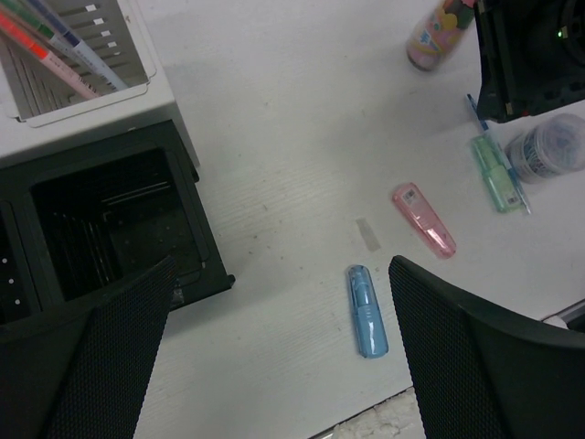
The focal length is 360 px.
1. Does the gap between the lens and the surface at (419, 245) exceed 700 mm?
no
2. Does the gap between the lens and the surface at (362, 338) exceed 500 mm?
no
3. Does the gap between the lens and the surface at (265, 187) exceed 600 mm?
no
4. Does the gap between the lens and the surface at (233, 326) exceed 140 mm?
yes
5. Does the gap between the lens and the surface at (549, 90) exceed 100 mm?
yes
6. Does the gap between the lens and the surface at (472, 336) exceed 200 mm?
no
